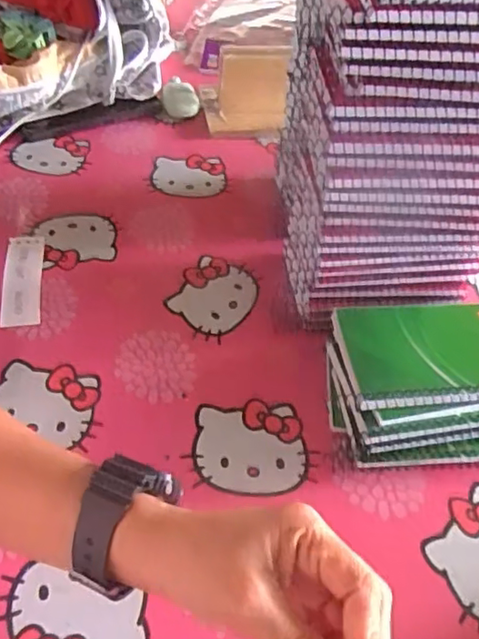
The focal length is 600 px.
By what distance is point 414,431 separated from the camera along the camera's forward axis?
0.412m

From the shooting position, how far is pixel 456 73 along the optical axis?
0.359 m

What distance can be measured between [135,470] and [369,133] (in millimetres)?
251

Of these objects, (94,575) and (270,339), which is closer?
(94,575)

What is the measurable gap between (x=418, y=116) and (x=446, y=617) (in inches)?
11.95

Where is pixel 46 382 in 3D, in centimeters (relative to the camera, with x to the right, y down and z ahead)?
(-14.5, 4.7, 44.1)

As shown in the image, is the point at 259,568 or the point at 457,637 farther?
the point at 457,637

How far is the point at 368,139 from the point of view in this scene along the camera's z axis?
387 millimetres

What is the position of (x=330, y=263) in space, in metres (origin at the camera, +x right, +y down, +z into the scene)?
(0.067, -0.042, 0.449)

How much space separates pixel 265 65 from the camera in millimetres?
659

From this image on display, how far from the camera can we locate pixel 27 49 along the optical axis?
643 mm

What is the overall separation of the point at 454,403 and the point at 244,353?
157 mm

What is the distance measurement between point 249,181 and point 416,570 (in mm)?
401

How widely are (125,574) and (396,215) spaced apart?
290 mm

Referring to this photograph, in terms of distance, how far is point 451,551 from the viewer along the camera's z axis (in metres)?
0.394

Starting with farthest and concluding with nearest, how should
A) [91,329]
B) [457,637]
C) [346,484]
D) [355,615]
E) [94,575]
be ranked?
[91,329], [346,484], [457,637], [94,575], [355,615]

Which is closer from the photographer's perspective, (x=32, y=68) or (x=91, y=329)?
(x=91, y=329)

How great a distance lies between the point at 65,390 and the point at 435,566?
27.6 cm

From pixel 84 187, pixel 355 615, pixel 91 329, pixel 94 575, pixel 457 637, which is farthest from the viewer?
pixel 84 187

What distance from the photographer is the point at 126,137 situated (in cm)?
66.2

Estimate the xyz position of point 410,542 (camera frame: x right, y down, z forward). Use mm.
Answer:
(109, 142, 395)

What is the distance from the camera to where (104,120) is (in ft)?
2.176

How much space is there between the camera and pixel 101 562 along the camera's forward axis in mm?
288
